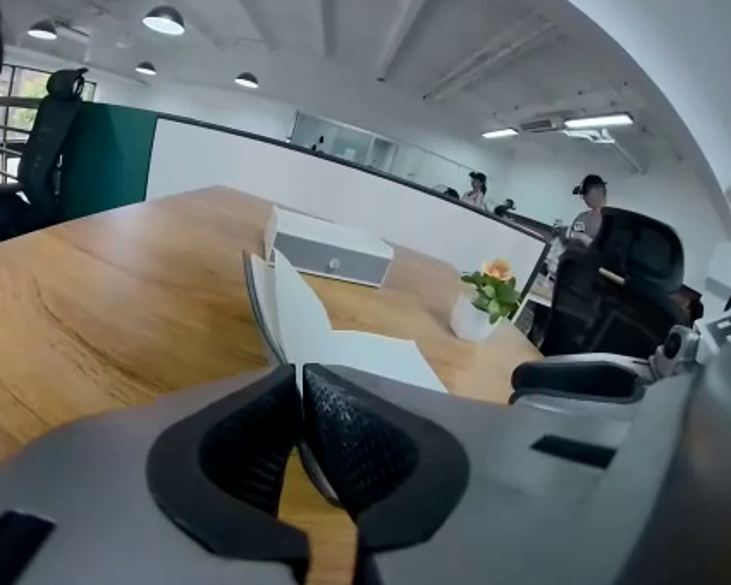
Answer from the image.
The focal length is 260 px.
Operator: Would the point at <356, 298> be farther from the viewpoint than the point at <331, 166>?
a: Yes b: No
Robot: b
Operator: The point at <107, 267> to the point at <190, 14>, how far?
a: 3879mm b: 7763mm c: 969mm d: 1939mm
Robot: a
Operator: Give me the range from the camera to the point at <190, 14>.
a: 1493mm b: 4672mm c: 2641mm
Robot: a
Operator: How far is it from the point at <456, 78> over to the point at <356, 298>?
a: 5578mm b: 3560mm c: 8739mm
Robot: b
